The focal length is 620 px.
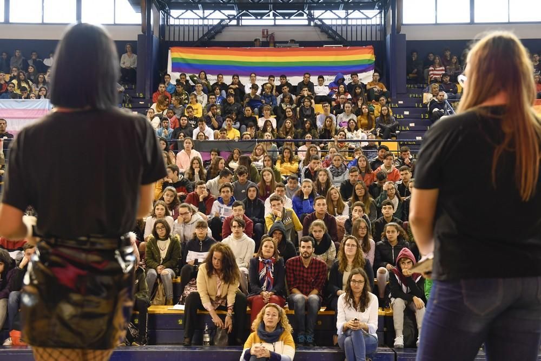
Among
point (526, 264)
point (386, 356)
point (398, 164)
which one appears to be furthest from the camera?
point (398, 164)

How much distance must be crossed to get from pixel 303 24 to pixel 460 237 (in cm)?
1800

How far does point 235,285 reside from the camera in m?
6.80

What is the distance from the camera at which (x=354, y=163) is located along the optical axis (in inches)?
418

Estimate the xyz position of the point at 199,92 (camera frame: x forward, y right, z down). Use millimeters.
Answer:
(15523, -1784, -2198)

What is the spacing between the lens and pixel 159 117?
1330 centimetres

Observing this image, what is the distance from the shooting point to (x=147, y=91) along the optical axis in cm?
1733

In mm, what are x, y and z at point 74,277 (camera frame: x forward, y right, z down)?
(1846, -585, 289)

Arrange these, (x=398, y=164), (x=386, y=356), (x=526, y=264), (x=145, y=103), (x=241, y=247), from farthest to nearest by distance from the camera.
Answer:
(x=145, y=103) → (x=398, y=164) → (x=241, y=247) → (x=386, y=356) → (x=526, y=264)

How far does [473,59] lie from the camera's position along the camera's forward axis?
76.3 inches

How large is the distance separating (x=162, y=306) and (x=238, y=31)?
13.5 metres

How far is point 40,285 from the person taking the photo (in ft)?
6.10

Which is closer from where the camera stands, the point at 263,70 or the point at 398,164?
the point at 398,164

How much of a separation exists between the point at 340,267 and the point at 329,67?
1112 centimetres

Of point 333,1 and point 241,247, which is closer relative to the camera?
point 241,247

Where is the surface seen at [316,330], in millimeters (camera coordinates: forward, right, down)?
(6961, 514, 1685)

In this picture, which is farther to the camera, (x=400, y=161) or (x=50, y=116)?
(x=400, y=161)

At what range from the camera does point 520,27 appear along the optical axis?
1834 centimetres

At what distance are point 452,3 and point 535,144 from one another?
18.4 m

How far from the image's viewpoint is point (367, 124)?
1405 cm

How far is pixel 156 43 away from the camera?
18.3 metres

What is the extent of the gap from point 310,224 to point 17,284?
3.60 metres

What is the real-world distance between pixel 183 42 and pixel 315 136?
305 inches
